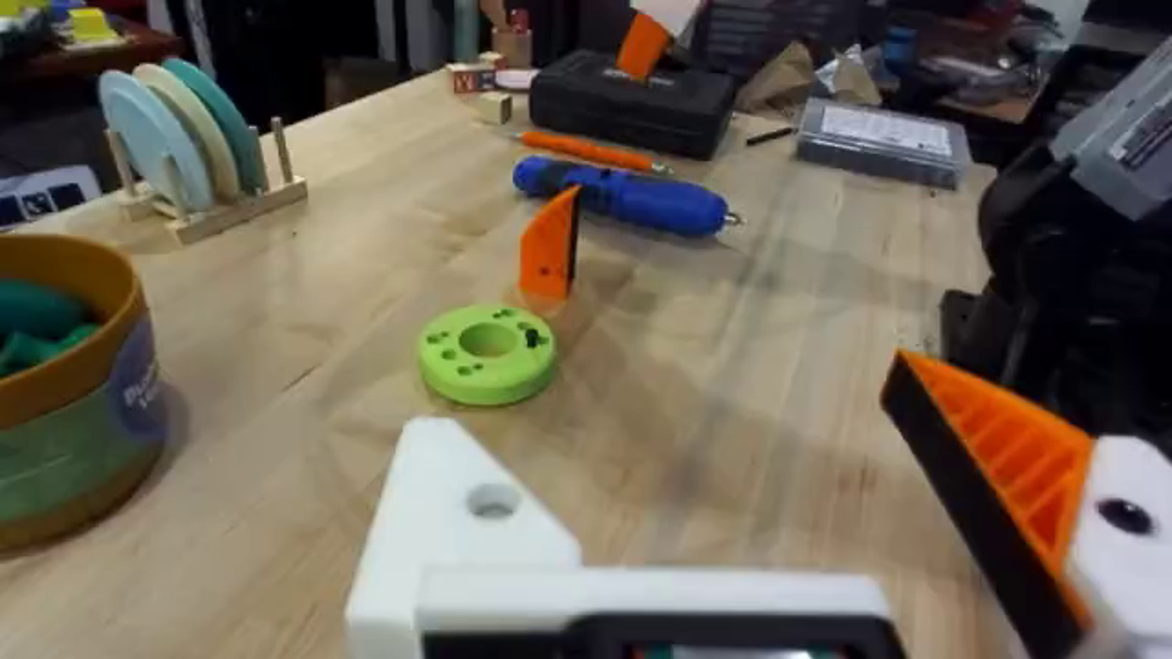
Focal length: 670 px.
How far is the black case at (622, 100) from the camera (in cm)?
78.4
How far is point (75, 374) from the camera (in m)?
0.278
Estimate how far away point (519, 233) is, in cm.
59.5
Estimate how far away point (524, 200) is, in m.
0.653
